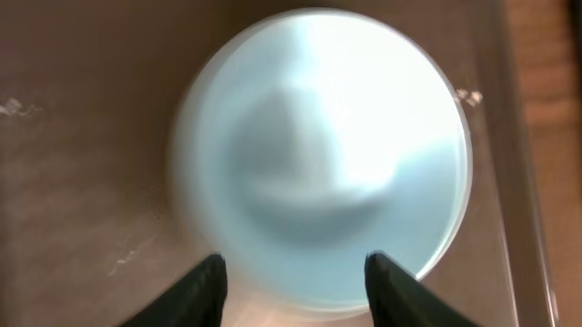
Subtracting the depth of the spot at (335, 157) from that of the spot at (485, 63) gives 1.1 inches.
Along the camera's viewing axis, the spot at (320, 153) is 6.4 inches out.
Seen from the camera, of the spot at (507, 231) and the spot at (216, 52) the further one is the spot at (507, 231).
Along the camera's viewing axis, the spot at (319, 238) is 6.4 inches out.
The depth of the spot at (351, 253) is 6.4 inches.
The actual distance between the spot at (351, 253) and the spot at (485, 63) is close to 6.0 inches.
